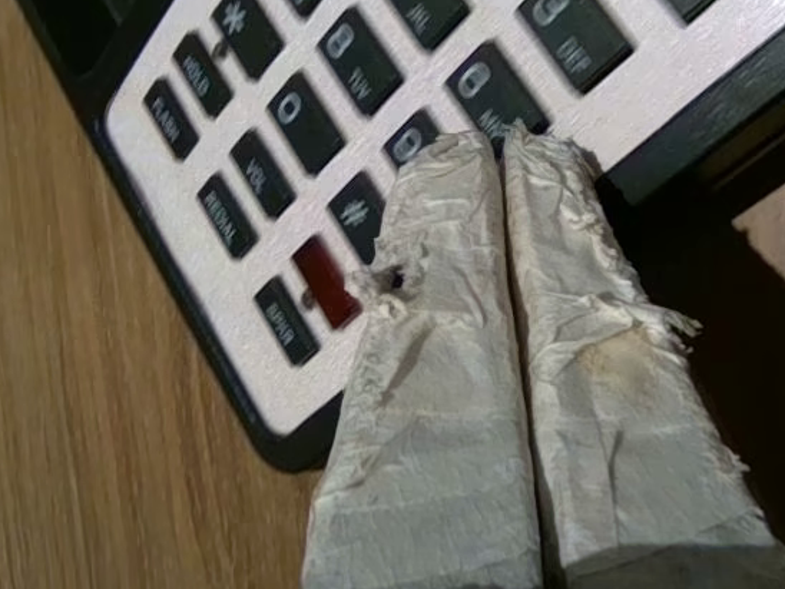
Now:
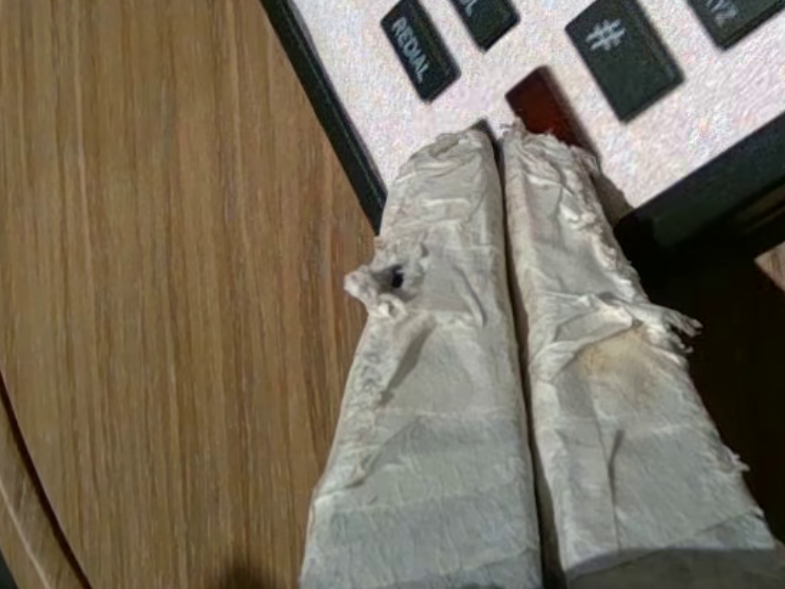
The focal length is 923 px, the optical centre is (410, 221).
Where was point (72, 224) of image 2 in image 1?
out of view
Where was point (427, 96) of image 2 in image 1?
[237, 258]
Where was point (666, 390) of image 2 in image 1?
on the gripper
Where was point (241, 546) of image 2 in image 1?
out of view
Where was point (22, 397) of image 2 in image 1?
out of view
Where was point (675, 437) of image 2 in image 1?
on the gripper
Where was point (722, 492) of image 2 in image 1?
on the gripper
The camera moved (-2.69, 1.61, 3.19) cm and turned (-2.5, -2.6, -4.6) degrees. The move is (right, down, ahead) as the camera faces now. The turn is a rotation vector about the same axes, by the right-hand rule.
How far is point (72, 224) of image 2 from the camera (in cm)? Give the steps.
Same point in image 1: out of view, so can't triangulate
Depth by eye ≈ 24.4 cm
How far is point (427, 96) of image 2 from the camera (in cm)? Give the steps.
Same point in image 1: (237, 258)
Lens distortion: small
Without the rotation = (237, 258) rotated by (2.5, 2.6, 4.6) degrees = (279, 205)
Shift in x = 279 - 427 = -148 px
Pixels from centre = 279 - 410 = -131 px
Depth = (focal length * move right - pixels from centre * move ahead) / shift = (923 * (-2.69) - (-131) * 3.19) / (-148) = (-2482.87 - (-417.89)) / (-148) = -2064.98 / (-148) = 14.0 cm
